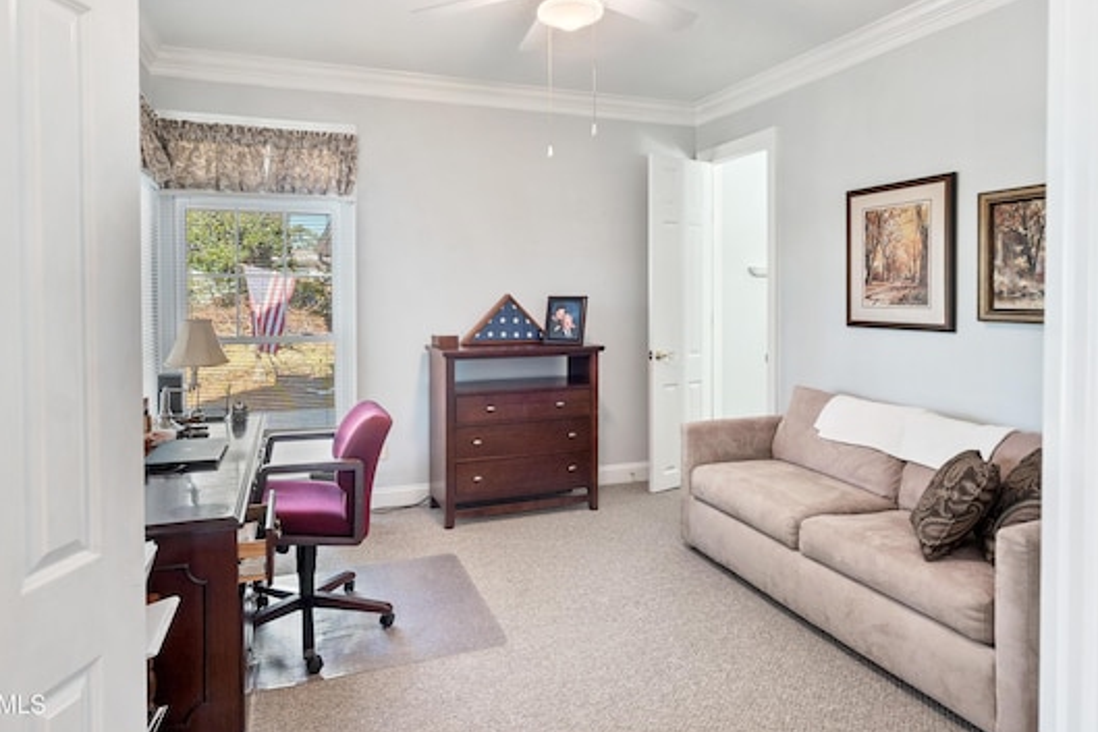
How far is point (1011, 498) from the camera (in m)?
2.311
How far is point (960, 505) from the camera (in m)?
2.303
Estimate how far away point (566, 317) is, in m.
4.414
